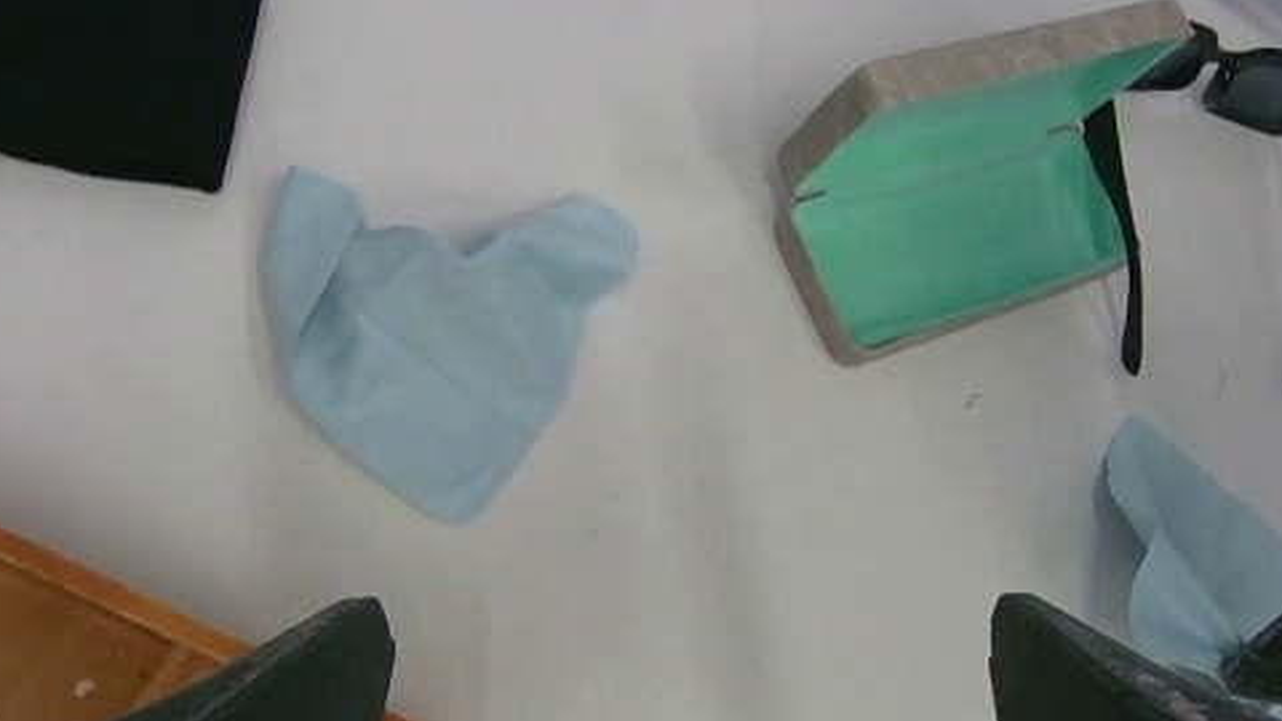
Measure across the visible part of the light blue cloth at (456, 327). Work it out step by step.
True span ≈ 10.4 cm
Endpoints: (270, 229), (567, 386)
Apparent span = sqrt((567 - 270)^2 + (386 - 229)^2) = 336 px
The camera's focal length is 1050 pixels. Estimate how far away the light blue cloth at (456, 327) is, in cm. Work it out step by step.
Depth = focal length * true span / apparent span = 1050 * 10.4 / 336 = 32.5 cm
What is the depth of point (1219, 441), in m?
0.457
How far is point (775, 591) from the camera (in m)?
0.362
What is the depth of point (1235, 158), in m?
0.508
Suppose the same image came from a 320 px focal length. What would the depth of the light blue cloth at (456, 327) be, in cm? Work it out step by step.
Depth = focal length * true span / apparent span = 320 * 10.4 / 336 = 9.9 cm
